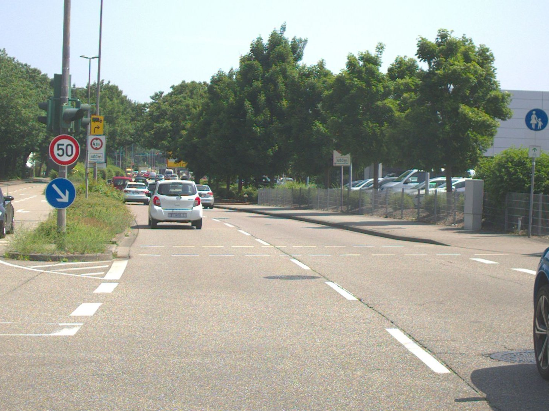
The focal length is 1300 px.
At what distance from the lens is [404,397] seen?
891 cm

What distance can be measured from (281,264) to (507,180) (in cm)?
1484

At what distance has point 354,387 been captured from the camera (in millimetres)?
9368

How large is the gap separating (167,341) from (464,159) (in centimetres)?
3281

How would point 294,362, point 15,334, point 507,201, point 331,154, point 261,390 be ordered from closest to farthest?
point 261,390 → point 294,362 → point 15,334 → point 507,201 → point 331,154

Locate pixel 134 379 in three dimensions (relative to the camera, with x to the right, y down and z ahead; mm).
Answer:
(-1039, 1284, 9637)

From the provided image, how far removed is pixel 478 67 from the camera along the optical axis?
42.5 metres

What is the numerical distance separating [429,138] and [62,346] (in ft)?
111

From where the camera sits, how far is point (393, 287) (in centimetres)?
1778

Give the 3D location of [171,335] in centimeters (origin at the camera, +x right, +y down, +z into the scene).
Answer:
(-97, 123, 1235)

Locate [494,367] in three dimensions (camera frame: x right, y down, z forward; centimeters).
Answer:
(177, 129, 1050)

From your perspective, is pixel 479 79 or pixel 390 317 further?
pixel 479 79

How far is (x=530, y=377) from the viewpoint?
9852 mm

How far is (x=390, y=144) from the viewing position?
55783 mm

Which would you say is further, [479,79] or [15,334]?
[479,79]

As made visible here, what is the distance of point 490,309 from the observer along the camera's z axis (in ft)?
48.4

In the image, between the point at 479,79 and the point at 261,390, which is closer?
the point at 261,390

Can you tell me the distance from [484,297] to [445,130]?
89.5ft

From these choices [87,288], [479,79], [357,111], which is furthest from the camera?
[357,111]

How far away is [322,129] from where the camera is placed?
67.8 m

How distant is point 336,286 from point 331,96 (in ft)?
166

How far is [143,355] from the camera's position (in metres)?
11.0

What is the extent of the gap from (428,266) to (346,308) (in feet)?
25.0
